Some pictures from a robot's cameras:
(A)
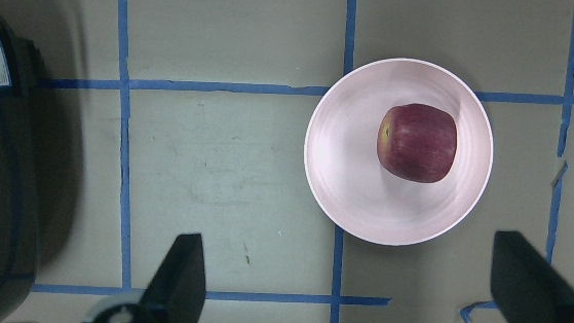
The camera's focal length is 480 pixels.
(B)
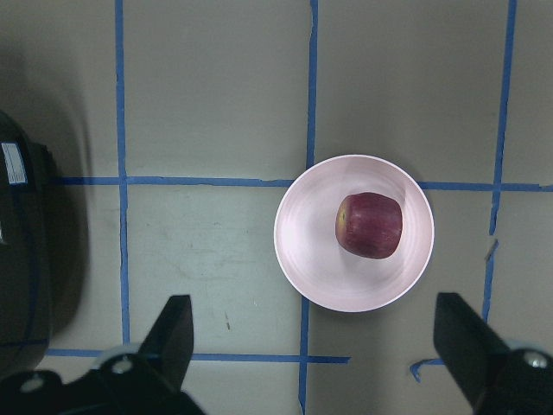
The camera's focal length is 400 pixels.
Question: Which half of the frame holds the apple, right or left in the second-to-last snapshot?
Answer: Right

